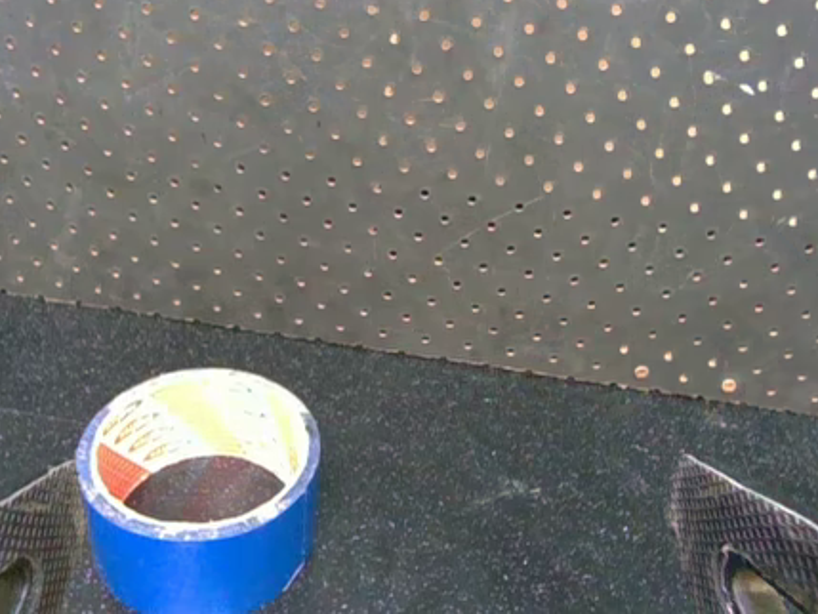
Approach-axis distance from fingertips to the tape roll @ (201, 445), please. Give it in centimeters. 14.8 cm ahead.
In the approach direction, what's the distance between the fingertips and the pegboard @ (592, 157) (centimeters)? 23.9 cm along the approach axis.
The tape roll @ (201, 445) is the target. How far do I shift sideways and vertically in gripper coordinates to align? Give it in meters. Move the gripper 0.087 m left and 0.137 m down.
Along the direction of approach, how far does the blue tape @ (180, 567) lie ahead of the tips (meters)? I'd say 0.065 m.
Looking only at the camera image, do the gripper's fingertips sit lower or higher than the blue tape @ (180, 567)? In the camera image, the gripper's fingertips appear higher than the blue tape @ (180, 567).
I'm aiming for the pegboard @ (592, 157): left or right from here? That's right.
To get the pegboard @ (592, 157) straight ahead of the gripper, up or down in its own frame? In gripper coordinates, the vertical direction toward the pegboard @ (592, 157) is down.
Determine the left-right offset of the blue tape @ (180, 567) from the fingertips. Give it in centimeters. Best guess: 6.9 cm left.
